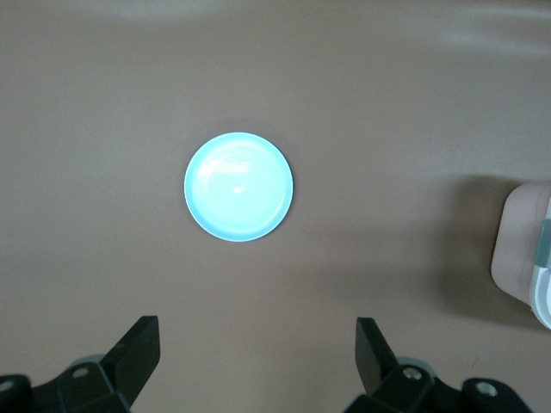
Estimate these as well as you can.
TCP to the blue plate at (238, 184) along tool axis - 0.42 metres
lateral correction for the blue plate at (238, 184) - left
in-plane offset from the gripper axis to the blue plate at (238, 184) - 0.06 metres to the left and 0.07 metres up
